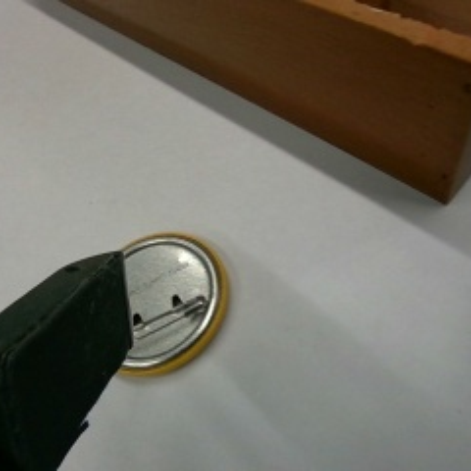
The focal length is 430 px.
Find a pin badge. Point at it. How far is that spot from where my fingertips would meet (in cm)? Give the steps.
Where the fingertips would meet: at (329, 268), depth ≈ 11.2 cm
Pin badge: at (175, 277), depth ≈ 12.6 cm
Ahead = object depth − fingertip depth = 12.6 − 11.2 = 1.4 cm
Right of the fingertips ≈ -4.4 cm
Down from the fingertips ≈ 0.4 cm
Distance = √(ahead² + right² + down²) = √(1.4² + (-4.4)² + 0.4²) = 4.6 cm
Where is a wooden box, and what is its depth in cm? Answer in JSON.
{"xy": [407, 77], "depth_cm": 10.0}
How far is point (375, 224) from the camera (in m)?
0.128
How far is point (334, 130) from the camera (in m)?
0.139
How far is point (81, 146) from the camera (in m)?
0.165
